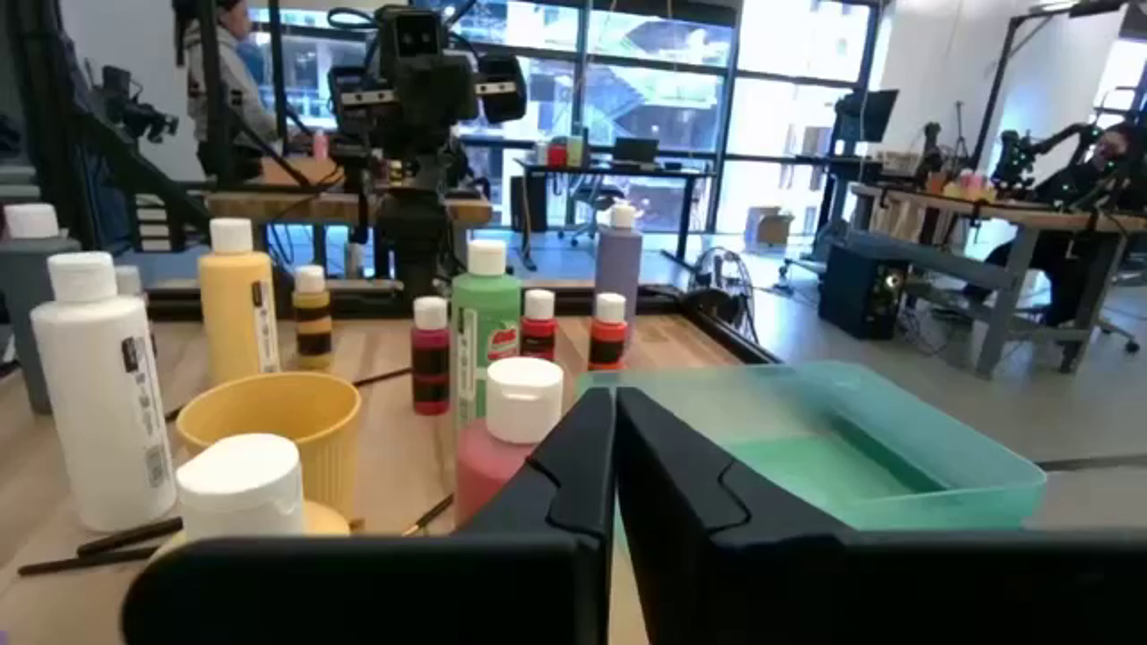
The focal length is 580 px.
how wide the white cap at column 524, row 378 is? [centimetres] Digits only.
2.5
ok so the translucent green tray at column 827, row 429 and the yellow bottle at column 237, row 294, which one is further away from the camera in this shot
translucent green tray
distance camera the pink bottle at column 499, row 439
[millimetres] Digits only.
205
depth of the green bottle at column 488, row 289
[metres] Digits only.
0.409
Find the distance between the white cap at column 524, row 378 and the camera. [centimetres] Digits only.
20.1
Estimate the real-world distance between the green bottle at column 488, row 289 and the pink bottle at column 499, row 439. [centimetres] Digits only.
21.5
